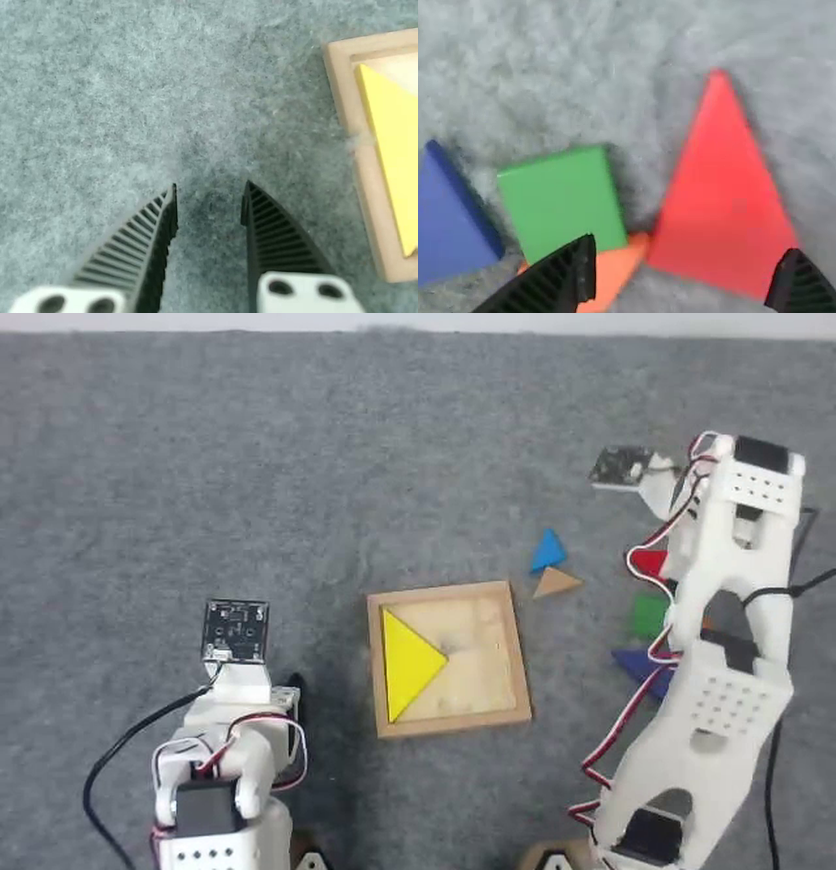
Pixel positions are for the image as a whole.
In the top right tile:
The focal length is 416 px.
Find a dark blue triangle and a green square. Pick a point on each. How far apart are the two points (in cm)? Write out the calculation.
Dark blue triangle: at (445, 224), depth ~ 14.9 cm
Green square: at (561, 200), depth ~ 14.0 cm
Gap across the image ~ 4.3 cm
Depth gap = 14.9 - 14.0 = 0.9 cm
Total distance = sqrt(gap across the image**2 + depth gap**2) = sqrt(4.3**2 + 0.9**2) = 4.4 cm
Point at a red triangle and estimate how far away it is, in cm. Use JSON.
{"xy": [719, 202], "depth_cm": 14.2}
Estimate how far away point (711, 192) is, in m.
0.140
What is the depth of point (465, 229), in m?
0.150
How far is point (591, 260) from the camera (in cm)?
11.8
